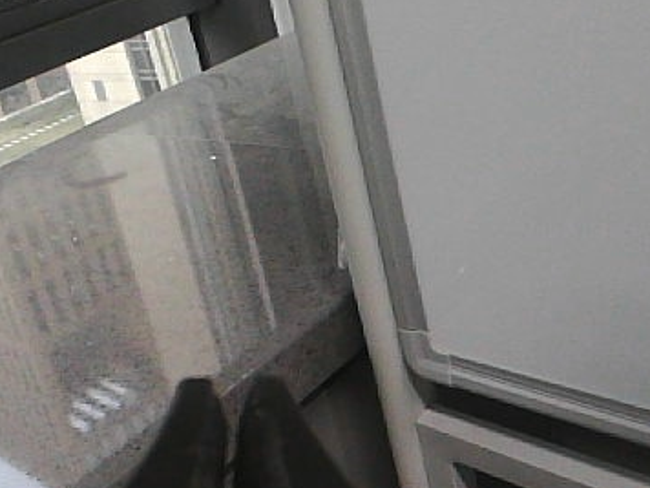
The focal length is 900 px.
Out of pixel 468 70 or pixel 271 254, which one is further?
pixel 271 254

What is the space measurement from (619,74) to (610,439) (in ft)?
0.561

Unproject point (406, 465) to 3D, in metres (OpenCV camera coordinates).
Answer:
(0.045, 0.124, 0.529)

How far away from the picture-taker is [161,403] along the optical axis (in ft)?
1.541

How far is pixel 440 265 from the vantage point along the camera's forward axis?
45.6cm

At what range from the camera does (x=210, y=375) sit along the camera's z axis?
1.587 ft

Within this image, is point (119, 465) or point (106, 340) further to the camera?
point (106, 340)

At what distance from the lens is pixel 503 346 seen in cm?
45.4

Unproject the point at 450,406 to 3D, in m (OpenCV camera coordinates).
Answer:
(0.066, 0.086, 0.500)

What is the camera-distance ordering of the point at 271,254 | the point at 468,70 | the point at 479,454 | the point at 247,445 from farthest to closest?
1. the point at 271,254
2. the point at 479,454
3. the point at 468,70
4. the point at 247,445

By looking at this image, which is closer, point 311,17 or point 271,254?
point 311,17

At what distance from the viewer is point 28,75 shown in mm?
1173

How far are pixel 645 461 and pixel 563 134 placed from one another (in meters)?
0.150

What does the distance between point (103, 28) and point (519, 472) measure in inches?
38.68

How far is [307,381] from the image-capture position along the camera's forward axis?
51.5cm

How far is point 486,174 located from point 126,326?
25.4cm

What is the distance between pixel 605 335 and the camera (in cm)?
40.9

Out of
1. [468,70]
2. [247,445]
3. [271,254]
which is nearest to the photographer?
[247,445]

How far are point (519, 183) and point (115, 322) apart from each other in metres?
0.278

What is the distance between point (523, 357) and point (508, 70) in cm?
14.5

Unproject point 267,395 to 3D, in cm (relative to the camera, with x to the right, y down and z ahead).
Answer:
(-0.7, 1.8, 10.7)

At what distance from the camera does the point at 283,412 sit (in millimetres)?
103

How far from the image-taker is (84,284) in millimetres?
619
